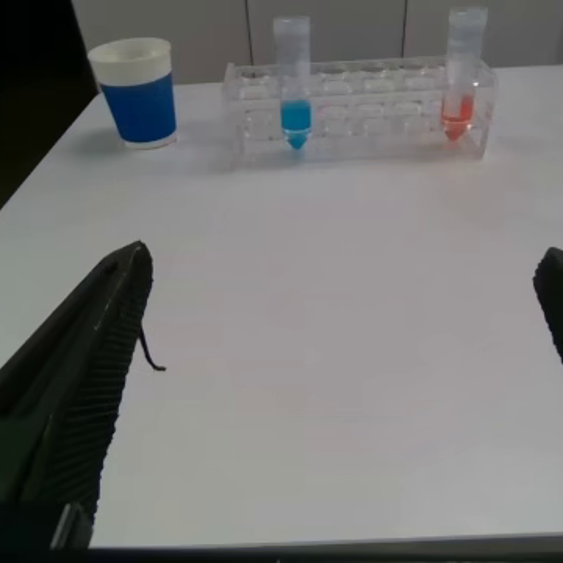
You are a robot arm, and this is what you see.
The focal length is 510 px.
- If the arm on the image's right takes whichever of the two is further right, which does it take, the blue test tube at (293, 28) or the white-and-blue paper cup at (133, 68)?
A. the blue test tube
B. the white-and-blue paper cup
- A.
- Suppose the white-and-blue paper cup at (133, 68) is to be moved into the blue test tube at (293, 28)'s column of the photo. Is the needed shift toward the right?
A. no
B. yes
- B.
